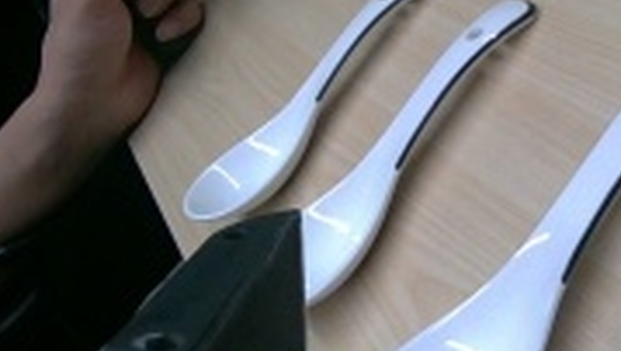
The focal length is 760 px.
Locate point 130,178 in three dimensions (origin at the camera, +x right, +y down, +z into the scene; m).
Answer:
(-0.106, 0.003, 0.489)

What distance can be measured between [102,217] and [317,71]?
0.229 meters

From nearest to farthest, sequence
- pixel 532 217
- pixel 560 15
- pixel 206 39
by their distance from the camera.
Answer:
pixel 532 217
pixel 560 15
pixel 206 39

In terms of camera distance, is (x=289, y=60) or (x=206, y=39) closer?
(x=289, y=60)

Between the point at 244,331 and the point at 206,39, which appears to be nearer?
the point at 244,331

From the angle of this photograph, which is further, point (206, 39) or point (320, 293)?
point (206, 39)

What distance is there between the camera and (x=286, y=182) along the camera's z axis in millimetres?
312

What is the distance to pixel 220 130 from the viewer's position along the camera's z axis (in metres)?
0.388

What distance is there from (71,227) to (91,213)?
0.014 m

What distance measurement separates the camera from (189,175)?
391 millimetres

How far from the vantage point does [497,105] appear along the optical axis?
0.232m

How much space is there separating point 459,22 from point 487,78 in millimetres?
36

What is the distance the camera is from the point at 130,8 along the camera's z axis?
1.485 feet

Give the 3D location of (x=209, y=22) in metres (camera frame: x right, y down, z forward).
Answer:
(-0.057, -0.091, 0.477)

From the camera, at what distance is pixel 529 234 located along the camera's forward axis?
19.6cm

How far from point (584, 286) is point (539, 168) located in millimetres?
42

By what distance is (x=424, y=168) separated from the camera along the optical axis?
9.64 inches

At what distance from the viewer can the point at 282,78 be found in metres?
0.360

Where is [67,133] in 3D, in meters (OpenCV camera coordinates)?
(-0.131, -0.023, 0.456)

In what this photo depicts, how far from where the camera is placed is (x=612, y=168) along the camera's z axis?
170mm

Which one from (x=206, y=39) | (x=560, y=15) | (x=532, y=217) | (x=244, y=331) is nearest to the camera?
(x=244, y=331)

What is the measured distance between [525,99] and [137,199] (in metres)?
0.320

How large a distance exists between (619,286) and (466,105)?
0.094m
